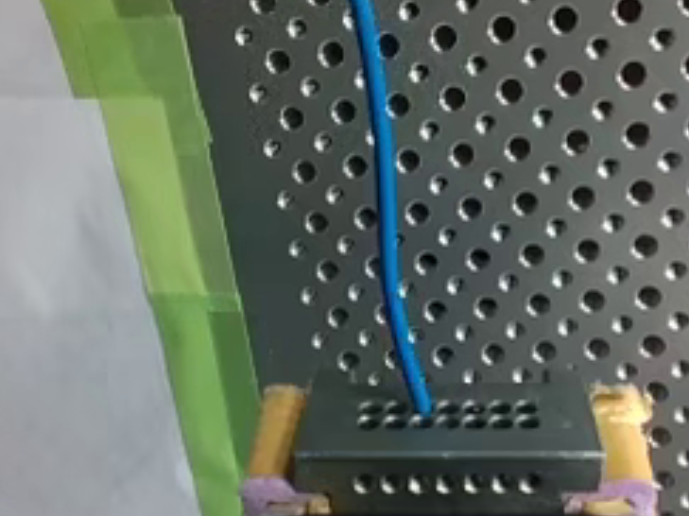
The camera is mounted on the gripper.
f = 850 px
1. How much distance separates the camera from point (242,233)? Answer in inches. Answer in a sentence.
Seen from the camera, point (242,233) lies at a depth of 13.3 inches.
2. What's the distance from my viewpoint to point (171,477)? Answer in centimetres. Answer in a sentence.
Point (171,477) sits 40.4 centimetres from the camera.
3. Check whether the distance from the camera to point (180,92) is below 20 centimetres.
no
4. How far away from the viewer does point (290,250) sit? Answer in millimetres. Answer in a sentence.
Point (290,250) has a depth from the camera of 336 millimetres.
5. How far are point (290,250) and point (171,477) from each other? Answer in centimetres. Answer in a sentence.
distance from point (290,250) to point (171,477) is roughly 13.8 centimetres
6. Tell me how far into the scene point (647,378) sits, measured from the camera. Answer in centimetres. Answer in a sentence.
The range from the camera to point (647,378) is 31.2 centimetres.
